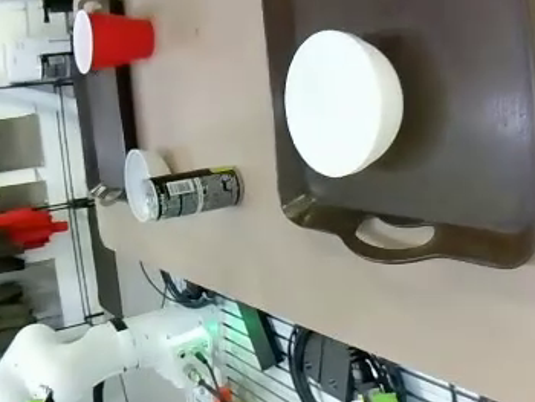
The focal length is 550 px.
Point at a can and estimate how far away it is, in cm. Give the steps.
Location: (184, 194)
Edge pixels: (145, 200), (240, 185)
Span in pixels = sqrt((240 - 145)**2 + (200 - 185)**2) = 96 px
True span ~ 11.5 cm
Depth = focal length * true span / span in pixels = 550 * 11.5 / 96 = 65.9 cm
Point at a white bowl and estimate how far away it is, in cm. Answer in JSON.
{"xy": [343, 92], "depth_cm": 39.1}
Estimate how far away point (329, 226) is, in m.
0.497
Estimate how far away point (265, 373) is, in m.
0.998
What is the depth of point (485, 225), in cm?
36.5
